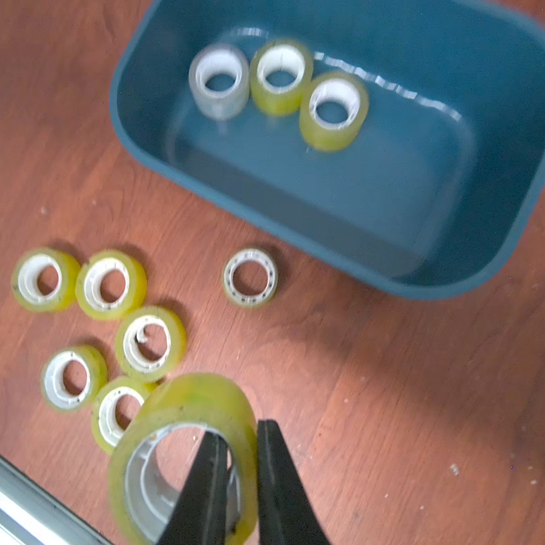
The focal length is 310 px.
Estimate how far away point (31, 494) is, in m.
0.22
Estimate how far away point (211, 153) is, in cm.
24.3
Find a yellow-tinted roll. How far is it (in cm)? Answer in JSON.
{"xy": [42, 258], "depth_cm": 23.4}
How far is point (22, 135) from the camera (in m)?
0.27
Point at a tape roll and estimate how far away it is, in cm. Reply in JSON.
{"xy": [338, 87], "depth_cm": 22.7}
